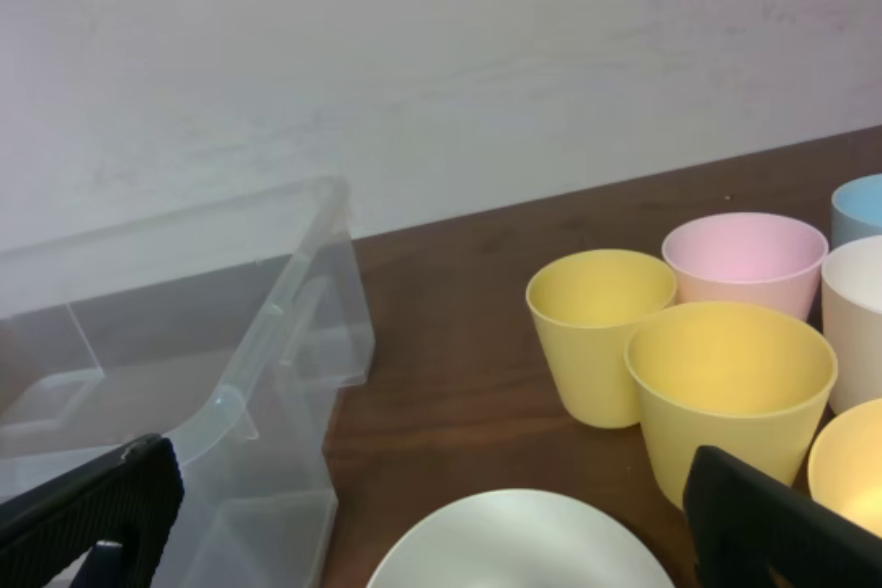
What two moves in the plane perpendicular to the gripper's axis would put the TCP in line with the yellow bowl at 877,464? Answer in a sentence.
In the gripper's frame, pointing the fingers straight at the yellow bowl at 877,464 calls for a shift of 19.6 centimeters to the right and 9.2 centimeters down.
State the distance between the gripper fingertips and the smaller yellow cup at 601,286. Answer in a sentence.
The Euclidean distance from the gripper fingertips to the smaller yellow cup at 601,286 is 24.7 centimeters.
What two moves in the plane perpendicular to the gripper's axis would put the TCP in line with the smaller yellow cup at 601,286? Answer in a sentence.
The alignment correction needed for the smaller yellow cup at 601,286 in the end effector's frame is 10.4 centimeters to the right and 5.7 centimeters down.
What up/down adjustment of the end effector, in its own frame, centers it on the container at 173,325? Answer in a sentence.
The gripper's vertical error to the container at 173,325, expressed in its own frame, is 14.6 centimeters down.
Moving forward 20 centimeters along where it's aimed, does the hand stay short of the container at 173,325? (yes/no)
Yes.
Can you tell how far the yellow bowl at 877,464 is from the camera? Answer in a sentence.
The camera's distance to the yellow bowl at 877,464 comes out to 22.8 centimeters.
